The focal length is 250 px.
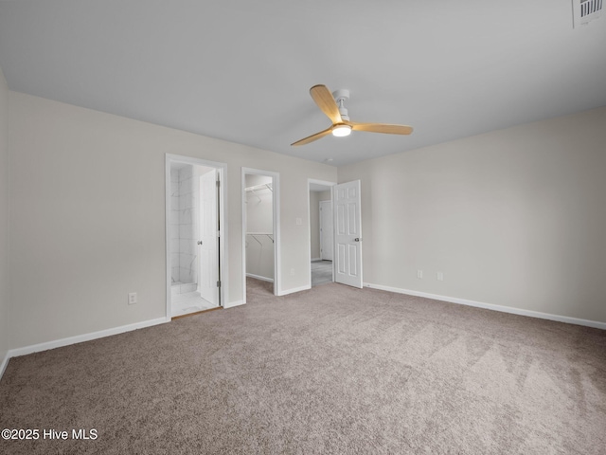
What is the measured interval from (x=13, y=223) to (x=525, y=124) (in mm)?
5727

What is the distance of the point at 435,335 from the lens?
2.71 m

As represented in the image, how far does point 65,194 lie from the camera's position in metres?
2.55

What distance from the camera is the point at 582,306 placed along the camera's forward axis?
2.95 m

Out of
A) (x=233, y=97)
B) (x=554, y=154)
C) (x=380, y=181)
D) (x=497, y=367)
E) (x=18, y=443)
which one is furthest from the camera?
(x=380, y=181)

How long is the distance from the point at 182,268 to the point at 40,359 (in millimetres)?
3072

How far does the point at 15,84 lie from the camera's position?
2236 mm

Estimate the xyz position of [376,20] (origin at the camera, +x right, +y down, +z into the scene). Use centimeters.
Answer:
(46, -130, 160)

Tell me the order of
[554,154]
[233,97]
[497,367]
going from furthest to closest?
[554,154], [233,97], [497,367]

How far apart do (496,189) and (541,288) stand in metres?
1.37

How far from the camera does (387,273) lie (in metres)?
4.68

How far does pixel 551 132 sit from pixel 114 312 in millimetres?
5538

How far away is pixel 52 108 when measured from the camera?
251cm

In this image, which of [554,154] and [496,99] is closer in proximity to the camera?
[496,99]

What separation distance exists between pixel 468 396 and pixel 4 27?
3.85 metres

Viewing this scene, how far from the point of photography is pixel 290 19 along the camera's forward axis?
5.20 feet

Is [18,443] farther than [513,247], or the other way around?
[513,247]

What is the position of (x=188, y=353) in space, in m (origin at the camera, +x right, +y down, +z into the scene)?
(-1.06, 1.17, 2.37)

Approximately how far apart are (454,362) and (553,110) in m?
3.00

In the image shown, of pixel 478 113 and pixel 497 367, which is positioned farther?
pixel 478 113

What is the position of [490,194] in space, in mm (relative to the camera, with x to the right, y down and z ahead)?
(2619, -455, 3543)

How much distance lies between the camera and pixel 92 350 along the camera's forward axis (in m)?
2.42

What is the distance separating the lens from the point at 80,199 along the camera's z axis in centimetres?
263
